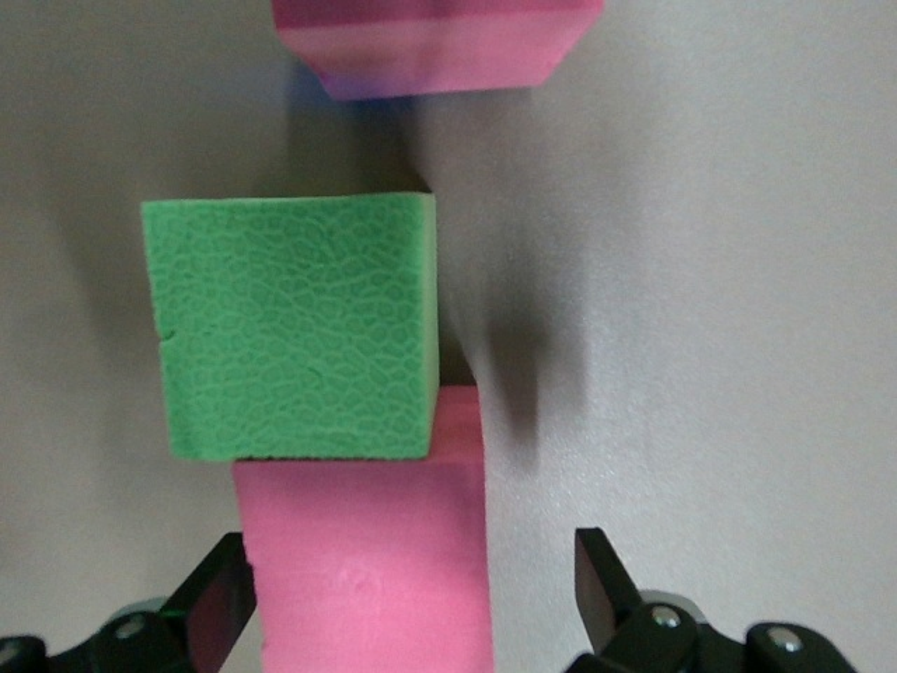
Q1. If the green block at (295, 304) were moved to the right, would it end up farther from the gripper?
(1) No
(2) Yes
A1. 1

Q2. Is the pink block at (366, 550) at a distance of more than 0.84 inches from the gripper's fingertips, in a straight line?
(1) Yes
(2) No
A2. 1

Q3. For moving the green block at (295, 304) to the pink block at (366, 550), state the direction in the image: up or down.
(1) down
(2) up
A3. 1

